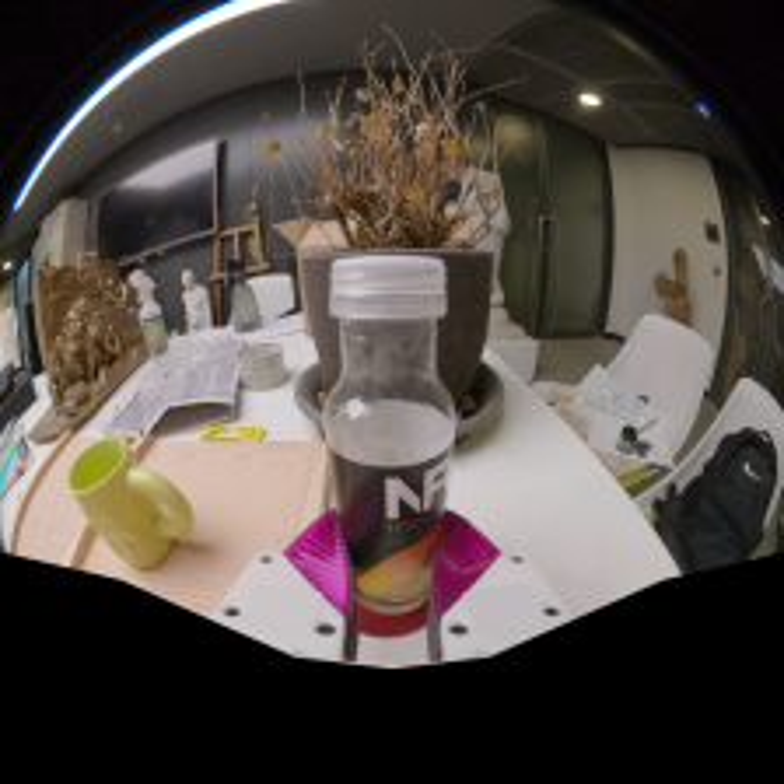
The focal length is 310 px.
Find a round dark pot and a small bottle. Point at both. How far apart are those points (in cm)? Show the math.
Round dark pot: pixel (470, 274), depth ≈ 27.3 cm
Small bottle: pixel (386, 421), depth ≈ 9.0 cm
Difference across the image ≈ 14.2 cm
Depth difference = 27.3 - 9.0 = 18.3 cm
Straight-line distance = √(difference across the image² + depth difference²) = √(14.2² + 18.3²) = 23.2 cm
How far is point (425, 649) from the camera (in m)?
0.139
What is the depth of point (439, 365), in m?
0.302
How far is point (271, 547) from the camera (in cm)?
21.1
